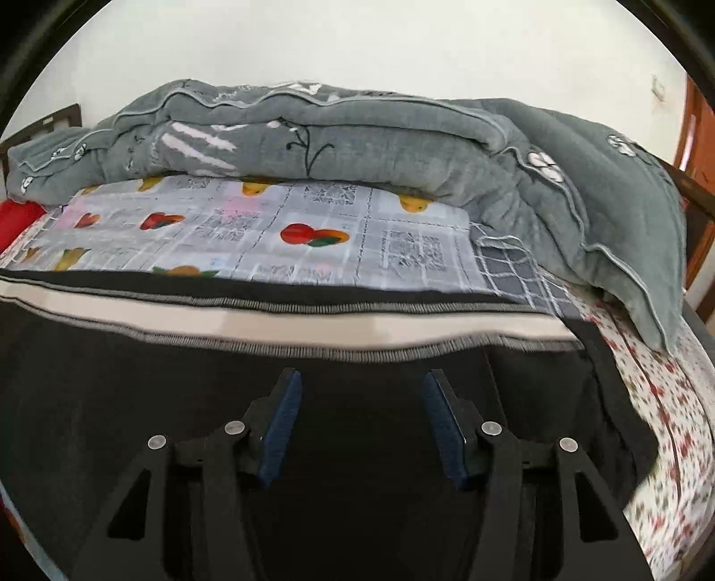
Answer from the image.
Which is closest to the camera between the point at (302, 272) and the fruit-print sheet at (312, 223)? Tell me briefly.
Should be the point at (302, 272).
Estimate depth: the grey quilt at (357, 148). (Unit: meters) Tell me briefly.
Roughly 0.331 m.
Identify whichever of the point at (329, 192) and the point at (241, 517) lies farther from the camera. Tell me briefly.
The farther one is the point at (329, 192).
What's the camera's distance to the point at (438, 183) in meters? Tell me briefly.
Somewhere near 0.348 m.
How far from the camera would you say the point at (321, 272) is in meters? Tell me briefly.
The depth is 0.264 m.
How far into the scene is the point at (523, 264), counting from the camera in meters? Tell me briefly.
It's 0.318 m away.
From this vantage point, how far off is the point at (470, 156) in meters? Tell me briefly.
Approximately 0.315 m.
